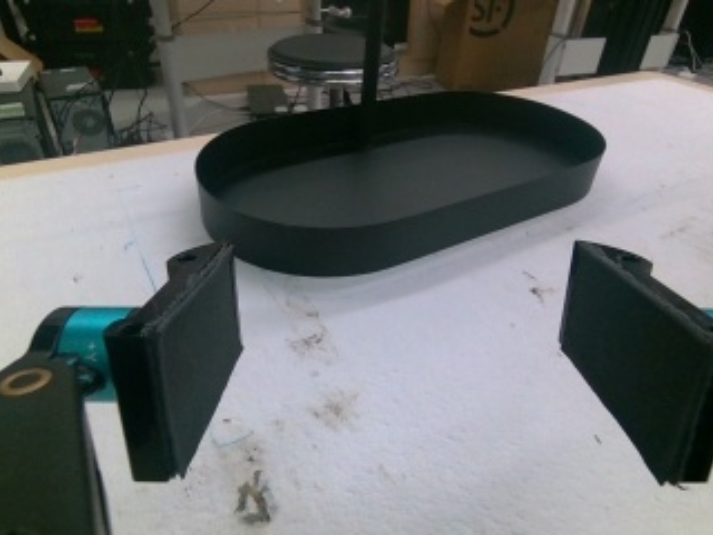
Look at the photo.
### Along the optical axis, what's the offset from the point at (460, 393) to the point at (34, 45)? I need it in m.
1.999 metres

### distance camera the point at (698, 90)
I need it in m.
0.658 metres

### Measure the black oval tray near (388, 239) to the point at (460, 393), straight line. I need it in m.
0.091 metres

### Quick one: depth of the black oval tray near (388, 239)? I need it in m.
0.256 metres

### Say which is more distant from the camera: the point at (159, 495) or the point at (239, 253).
The point at (239, 253)

